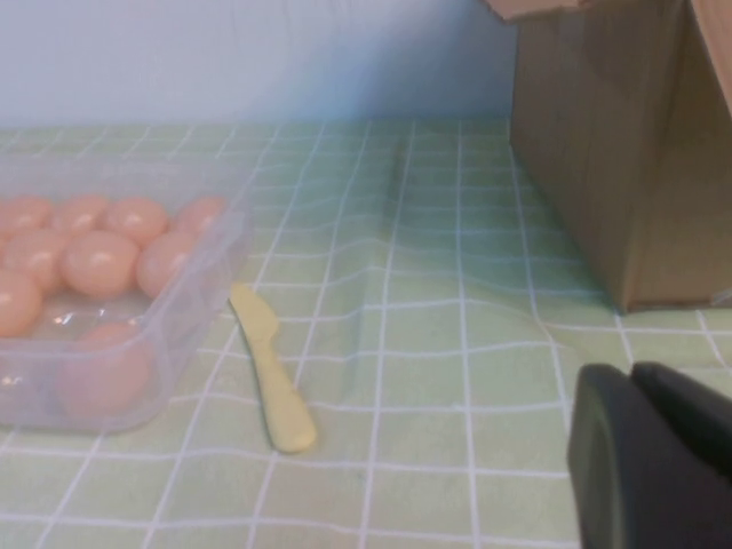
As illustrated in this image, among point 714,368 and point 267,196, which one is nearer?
point 714,368

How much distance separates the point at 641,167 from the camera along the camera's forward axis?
0.362 metres

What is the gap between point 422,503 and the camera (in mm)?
302

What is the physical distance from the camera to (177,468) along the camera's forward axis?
1.093 feet

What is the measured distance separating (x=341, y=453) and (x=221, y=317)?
0.459ft

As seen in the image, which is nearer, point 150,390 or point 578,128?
point 150,390

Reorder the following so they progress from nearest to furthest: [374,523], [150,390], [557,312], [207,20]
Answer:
1. [374,523]
2. [150,390]
3. [557,312]
4. [207,20]

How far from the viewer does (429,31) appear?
66.2 cm

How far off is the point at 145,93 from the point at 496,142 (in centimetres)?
36.4

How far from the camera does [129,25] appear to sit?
2.246ft

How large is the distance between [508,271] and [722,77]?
7.54 inches

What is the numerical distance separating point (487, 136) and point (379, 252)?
235 millimetres

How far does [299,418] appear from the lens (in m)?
0.347

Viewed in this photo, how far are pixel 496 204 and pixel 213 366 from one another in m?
0.262

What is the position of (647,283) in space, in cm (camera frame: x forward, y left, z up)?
(39.9, -16.7, 0.0)

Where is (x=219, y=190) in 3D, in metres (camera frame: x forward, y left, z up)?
(0.495, 0.098, 0.066)

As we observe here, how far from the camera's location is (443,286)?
0.430 m

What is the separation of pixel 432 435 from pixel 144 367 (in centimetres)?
14.4

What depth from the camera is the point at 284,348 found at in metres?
0.402

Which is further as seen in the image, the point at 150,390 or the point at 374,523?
the point at 150,390

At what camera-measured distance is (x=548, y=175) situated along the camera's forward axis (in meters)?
0.521

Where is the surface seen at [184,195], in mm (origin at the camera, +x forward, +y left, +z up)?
(503, 125, 64)

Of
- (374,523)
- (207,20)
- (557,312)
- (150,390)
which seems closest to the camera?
(374,523)
